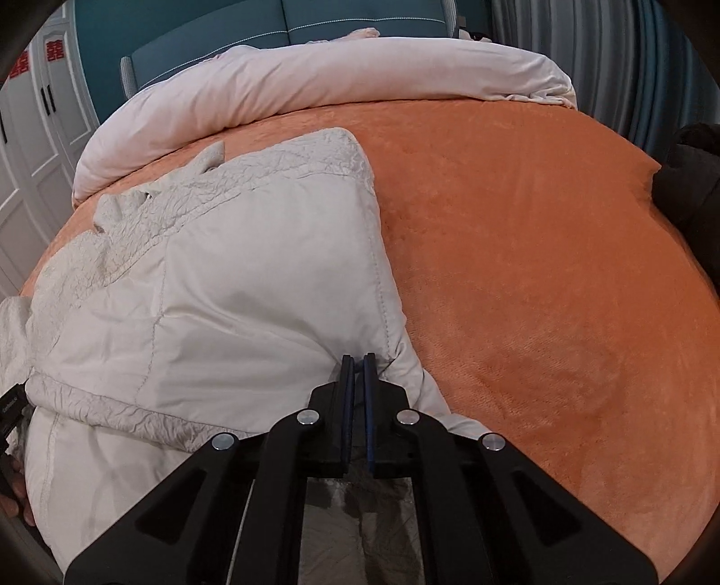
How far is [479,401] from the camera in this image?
11.2cm

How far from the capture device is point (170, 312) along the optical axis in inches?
4.25

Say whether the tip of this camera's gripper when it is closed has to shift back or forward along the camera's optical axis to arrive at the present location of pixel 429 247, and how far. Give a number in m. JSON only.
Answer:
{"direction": "forward", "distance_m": 0.051}

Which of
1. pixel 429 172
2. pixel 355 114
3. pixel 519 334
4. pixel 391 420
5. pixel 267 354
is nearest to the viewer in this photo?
pixel 391 420

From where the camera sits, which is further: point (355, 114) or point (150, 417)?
point (355, 114)

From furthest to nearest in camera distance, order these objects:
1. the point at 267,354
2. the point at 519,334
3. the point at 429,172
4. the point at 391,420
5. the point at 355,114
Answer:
the point at 355,114 → the point at 429,172 → the point at 519,334 → the point at 267,354 → the point at 391,420

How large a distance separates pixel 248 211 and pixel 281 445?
0.383 ft

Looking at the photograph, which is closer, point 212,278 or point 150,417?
point 150,417

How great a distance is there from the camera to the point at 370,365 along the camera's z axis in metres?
0.097

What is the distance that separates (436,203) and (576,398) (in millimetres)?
176

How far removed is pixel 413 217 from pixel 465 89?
57.4cm

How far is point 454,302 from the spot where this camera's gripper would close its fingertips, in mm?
64

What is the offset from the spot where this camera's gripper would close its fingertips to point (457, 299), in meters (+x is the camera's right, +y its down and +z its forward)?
(0.054, -0.033, 0.021)

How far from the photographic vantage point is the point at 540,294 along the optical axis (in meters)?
0.144

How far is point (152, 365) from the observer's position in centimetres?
9.3

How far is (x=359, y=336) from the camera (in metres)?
0.106

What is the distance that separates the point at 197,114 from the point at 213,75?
11.1 cm

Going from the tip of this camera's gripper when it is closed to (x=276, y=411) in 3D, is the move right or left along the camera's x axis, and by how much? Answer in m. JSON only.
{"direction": "left", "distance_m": 0.031}

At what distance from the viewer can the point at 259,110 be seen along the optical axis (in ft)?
1.695

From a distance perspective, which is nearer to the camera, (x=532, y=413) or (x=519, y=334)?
(x=532, y=413)

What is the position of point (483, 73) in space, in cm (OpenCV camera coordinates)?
(31.3, -55.7, 48.7)

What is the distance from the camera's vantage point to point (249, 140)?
1.390ft

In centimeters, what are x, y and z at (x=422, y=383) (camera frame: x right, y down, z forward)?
(2.4, 3.4, 10.0)

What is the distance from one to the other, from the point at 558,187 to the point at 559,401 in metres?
0.235

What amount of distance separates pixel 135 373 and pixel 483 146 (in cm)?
40.0

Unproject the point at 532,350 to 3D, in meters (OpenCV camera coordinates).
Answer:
(0.090, 0.030, 0.123)

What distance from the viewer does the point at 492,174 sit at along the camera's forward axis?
24.3 centimetres
